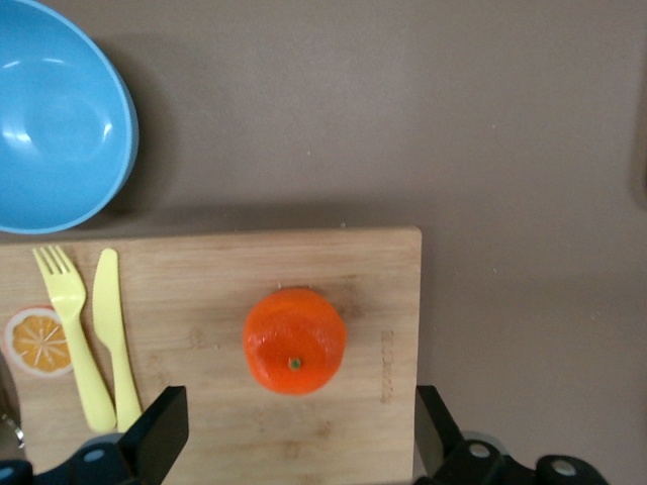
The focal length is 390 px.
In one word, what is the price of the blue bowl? Unknown
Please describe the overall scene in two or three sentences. A wooden cutting board rests on a plain greyish-brown surface, holding a yellow fork, a yellow knife, a round orange-red fruit and a piece showing a cut citrus face. A blue bowl is partly visible at the upper left. Black gripper parts appear along the bottom edge of the view.
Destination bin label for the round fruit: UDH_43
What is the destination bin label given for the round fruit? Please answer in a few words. UDH_43
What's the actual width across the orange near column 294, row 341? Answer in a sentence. Width-wise, the orange near column 294, row 341 comes in at 7.1 centimetres.
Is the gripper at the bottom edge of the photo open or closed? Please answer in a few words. The gripper is open.
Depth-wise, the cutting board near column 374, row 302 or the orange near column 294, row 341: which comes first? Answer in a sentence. The nearer to the camera, of the cutting board near column 374, row 302 and the orange near column 294, row 341, is the orange.
